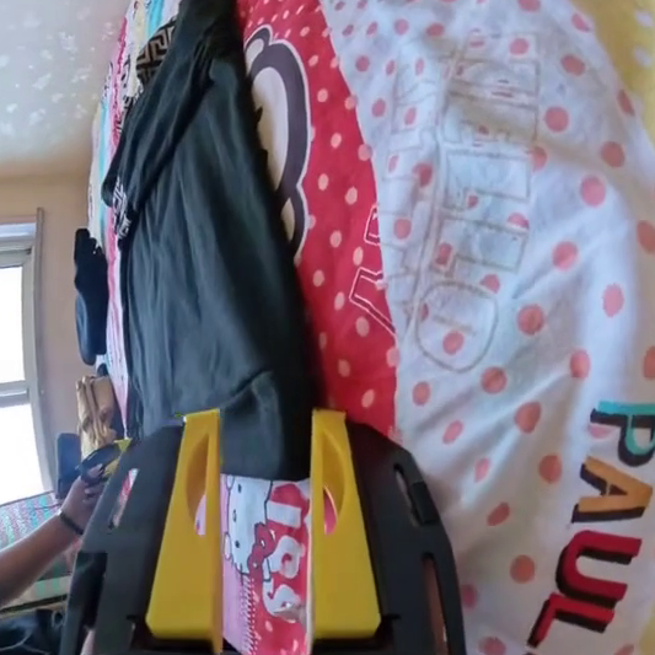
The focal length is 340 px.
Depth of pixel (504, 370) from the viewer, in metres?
Somewhere near 0.093 m.
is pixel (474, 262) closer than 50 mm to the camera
no
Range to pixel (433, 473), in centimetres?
Pixel (433, 473) sits about 10.2 cm away.
